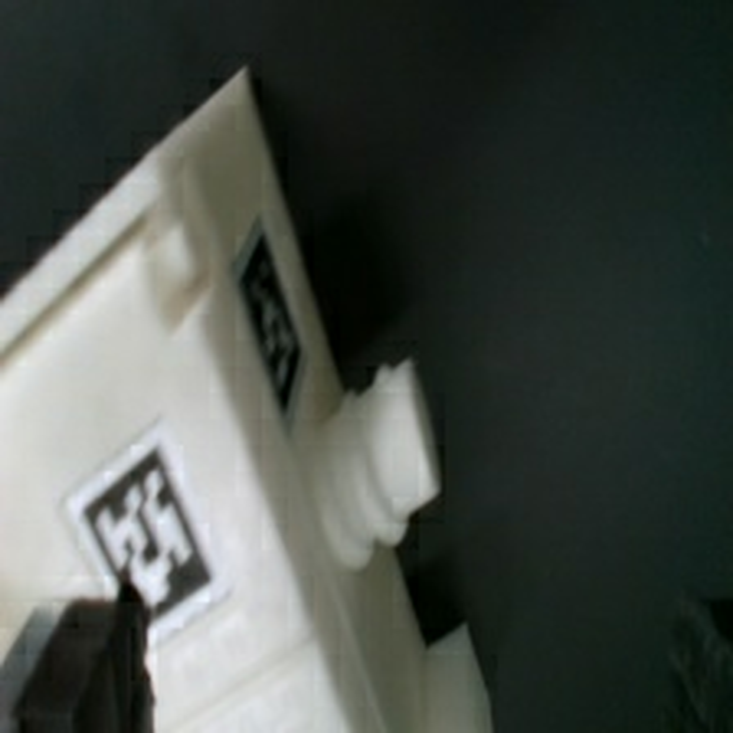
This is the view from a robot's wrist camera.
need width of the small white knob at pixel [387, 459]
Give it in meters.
Maybe 0.028 meters.
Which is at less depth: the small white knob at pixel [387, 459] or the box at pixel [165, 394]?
Should be the box.
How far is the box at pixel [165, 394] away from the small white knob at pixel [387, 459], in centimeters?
~4.9 centimeters
